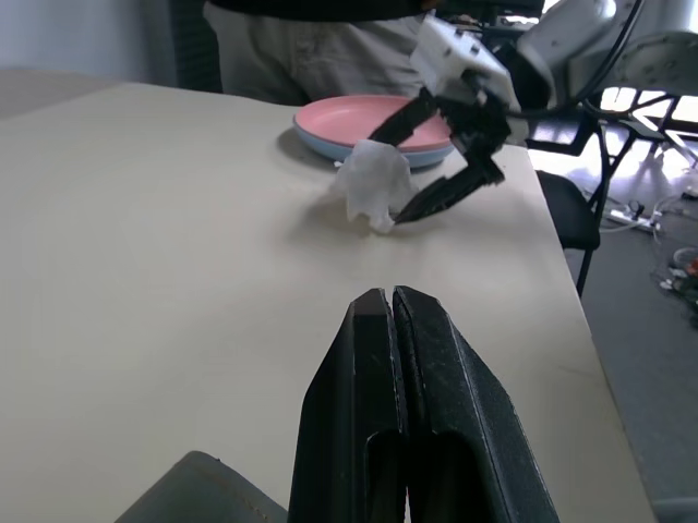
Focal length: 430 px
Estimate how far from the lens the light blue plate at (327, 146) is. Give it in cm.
Looks like 42.5 cm.

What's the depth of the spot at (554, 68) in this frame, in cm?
Looks like 30.7 cm.

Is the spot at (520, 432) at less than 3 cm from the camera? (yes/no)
No

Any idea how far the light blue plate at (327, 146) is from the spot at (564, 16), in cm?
Around 22.1 cm, point to point.

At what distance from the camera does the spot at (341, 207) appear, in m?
It's about 0.368 m away.

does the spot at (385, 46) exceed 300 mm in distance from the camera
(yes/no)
Yes

